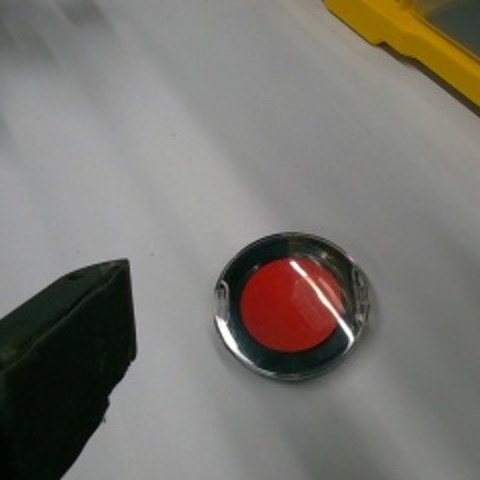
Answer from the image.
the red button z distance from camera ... 0.174m.
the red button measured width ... 0.041m.
